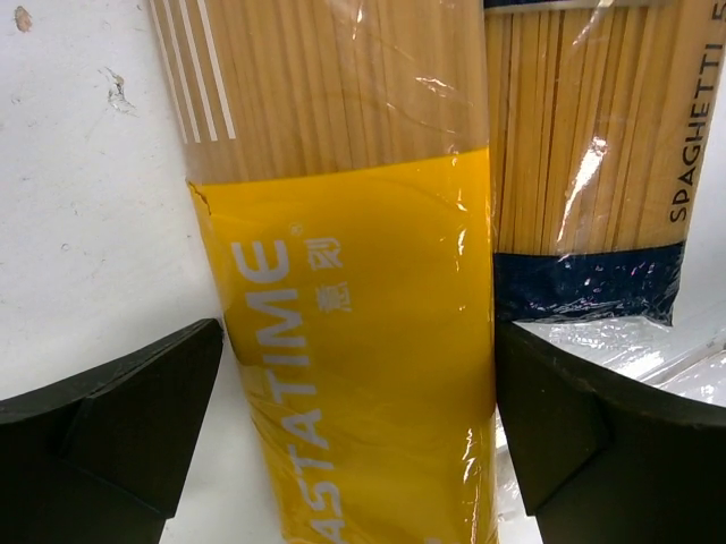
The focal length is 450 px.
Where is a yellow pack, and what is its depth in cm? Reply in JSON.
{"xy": [354, 274], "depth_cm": 11.3}
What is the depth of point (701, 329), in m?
0.171
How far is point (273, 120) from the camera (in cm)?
10.2
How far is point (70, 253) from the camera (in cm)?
13.7
